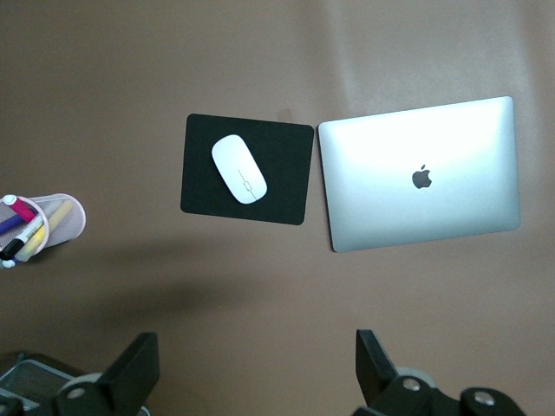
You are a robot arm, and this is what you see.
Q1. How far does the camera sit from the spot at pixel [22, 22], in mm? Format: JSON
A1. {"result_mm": 529}

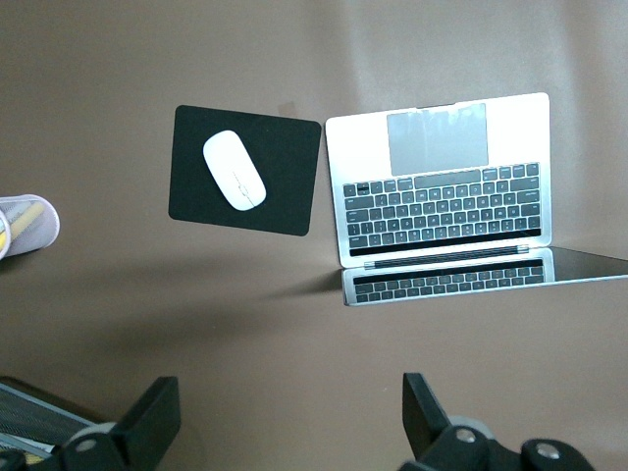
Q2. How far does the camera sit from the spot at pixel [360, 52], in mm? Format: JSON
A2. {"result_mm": 506}

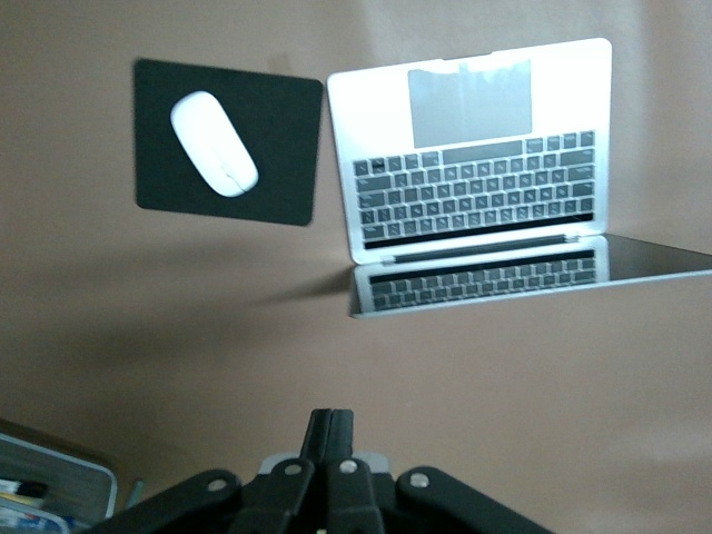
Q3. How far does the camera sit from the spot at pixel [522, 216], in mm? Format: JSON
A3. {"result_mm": 497}

